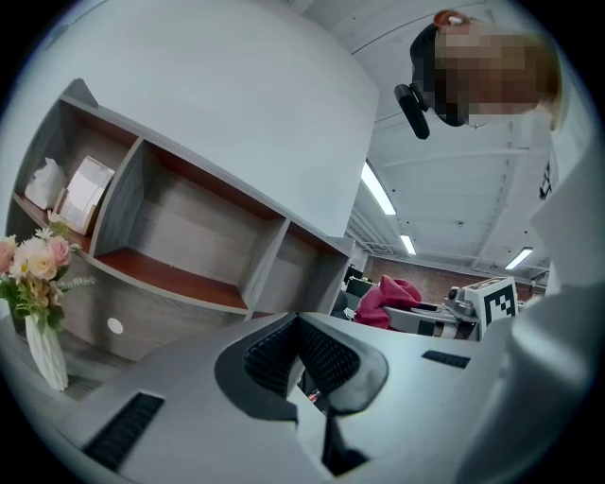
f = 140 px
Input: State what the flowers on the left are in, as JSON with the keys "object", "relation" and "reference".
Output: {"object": "flowers", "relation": "in", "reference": "white vase"}
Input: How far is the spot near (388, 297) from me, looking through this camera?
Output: Approx. 0.177 meters.
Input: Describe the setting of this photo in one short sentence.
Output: It is an indoor room with a white ceiling, long ceiling lights and a wooden shelf unit against a white wall.
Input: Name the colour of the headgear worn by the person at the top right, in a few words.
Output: Black
